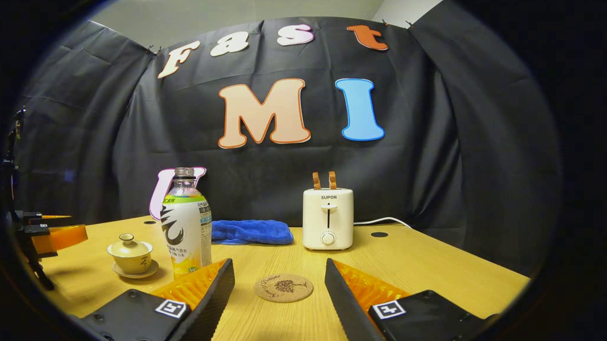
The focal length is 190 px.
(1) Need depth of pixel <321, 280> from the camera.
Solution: Approximately 27.6 cm
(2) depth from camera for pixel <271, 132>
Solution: Approximately 72.5 cm
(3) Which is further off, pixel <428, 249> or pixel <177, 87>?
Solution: Pixel <177, 87>
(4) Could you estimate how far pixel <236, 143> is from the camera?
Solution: Approximately 73.5 cm
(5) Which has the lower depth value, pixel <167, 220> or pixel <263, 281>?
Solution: Pixel <167, 220>
